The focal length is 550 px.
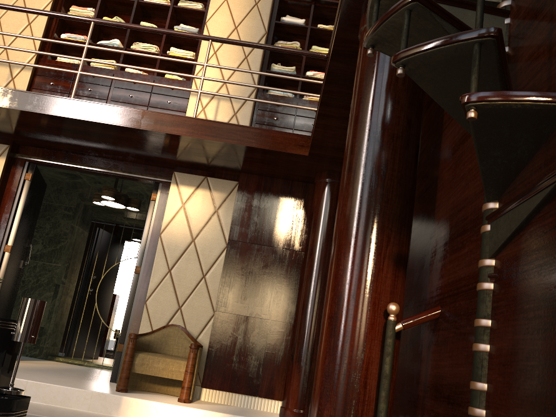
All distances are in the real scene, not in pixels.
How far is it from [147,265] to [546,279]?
4.03m

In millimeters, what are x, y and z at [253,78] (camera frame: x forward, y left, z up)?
(5210, 226, 1216)

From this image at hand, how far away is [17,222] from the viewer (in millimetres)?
4957

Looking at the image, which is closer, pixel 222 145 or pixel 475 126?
pixel 475 126

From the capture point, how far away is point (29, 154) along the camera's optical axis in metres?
5.08

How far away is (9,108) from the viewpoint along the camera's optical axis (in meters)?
4.26

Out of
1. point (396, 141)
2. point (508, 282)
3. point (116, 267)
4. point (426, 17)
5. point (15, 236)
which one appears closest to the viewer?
point (508, 282)

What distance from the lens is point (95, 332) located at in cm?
641

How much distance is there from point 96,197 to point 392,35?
474 cm

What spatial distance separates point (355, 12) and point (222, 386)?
3080mm

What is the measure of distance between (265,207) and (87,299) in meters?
2.96

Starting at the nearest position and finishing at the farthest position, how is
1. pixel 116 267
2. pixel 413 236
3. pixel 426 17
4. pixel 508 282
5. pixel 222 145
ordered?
pixel 508 282, pixel 426 17, pixel 413 236, pixel 222 145, pixel 116 267

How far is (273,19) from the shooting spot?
5.50m

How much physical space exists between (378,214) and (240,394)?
2790mm

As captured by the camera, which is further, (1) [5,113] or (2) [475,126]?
(1) [5,113]

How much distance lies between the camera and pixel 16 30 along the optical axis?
5259 mm

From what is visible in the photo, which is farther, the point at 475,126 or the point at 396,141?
the point at 396,141

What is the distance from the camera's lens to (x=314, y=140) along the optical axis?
3.92 metres

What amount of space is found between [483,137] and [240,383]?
3.49 m

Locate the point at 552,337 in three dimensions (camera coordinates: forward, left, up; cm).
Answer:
(116, -57, -27)

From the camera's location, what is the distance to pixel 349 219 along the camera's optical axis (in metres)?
2.15

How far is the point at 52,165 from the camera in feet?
16.7

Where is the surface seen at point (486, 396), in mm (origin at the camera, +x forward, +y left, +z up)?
(1441, -543, -490)
